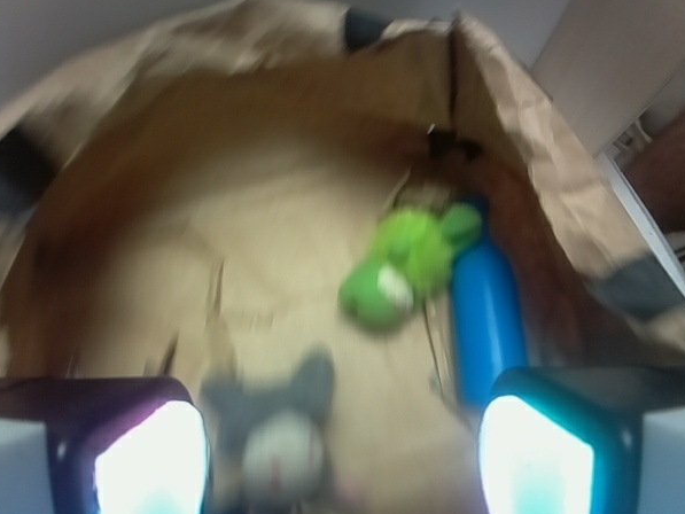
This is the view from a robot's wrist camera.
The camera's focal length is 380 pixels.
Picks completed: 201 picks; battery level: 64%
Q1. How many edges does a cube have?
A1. A cube has 12 edges.

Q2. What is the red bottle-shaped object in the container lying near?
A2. The bottle-shaped object is blue, not red, and it lies near a green toy.

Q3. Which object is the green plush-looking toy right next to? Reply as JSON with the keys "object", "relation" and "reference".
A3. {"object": "green plush-looking toy", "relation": "next to", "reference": "blue bottle-shaped object"}

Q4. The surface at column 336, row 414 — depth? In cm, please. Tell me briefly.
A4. The depth is 18.1 centimeters.

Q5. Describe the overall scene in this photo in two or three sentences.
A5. The camera looks down into a brown, crinkled paper-like container holding a few items, including soft-looking toys and a bottle-shaped object. Two dark gripper fingers with brightly glowing tips reach in from the bottom corners. The image is somewhat blurry.

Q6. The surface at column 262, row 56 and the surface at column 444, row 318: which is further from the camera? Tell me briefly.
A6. The farther one is the surface at column 444, row 318.

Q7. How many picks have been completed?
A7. 201 picks

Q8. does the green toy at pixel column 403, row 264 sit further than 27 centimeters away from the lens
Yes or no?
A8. No

